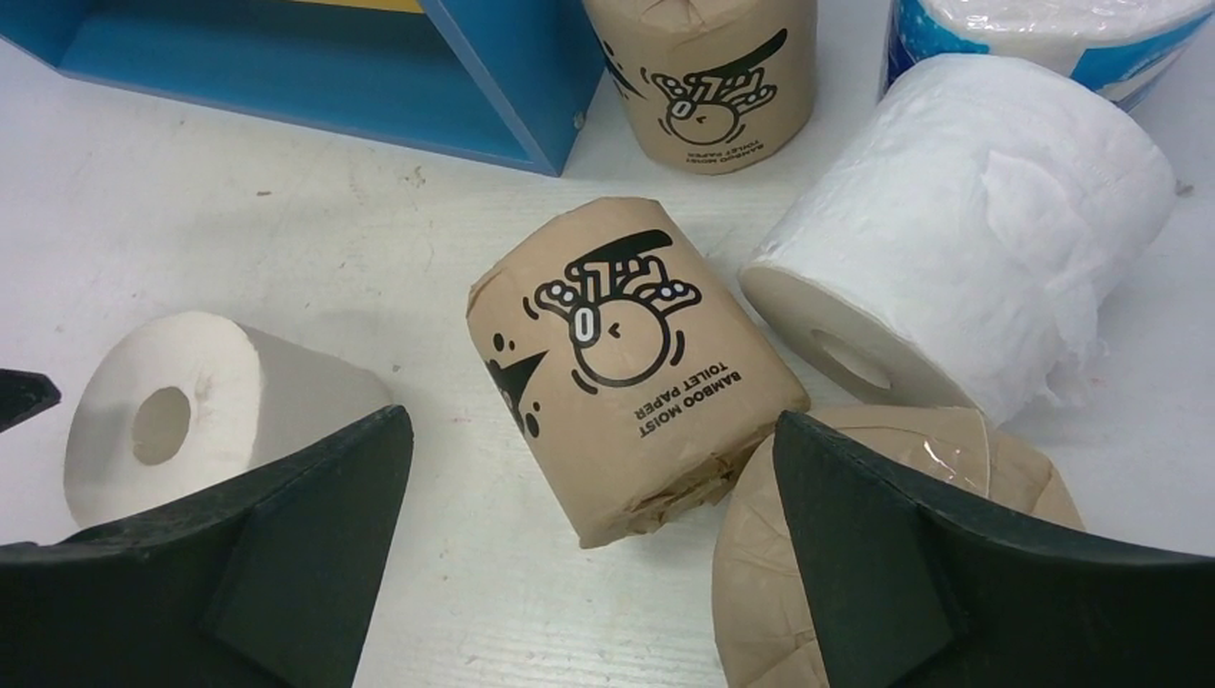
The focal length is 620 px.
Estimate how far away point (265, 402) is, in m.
0.264
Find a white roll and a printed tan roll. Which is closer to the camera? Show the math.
White roll: at (934, 271), depth ≈ 19.1 cm
Printed tan roll: at (646, 383), depth ≈ 21.6 cm
Comparison: 19.1 < 21.6
Closer to the camera: white roll
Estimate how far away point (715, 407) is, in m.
0.211
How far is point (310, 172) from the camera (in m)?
0.432
